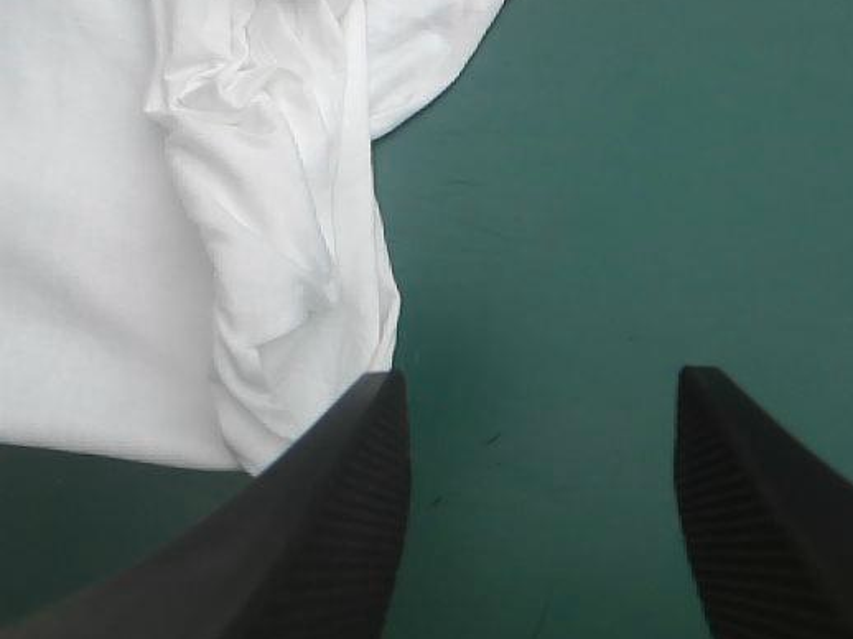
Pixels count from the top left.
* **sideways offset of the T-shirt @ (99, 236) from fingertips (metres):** 0.162 left
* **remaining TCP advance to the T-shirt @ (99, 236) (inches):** 7.2
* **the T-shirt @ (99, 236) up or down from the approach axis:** down
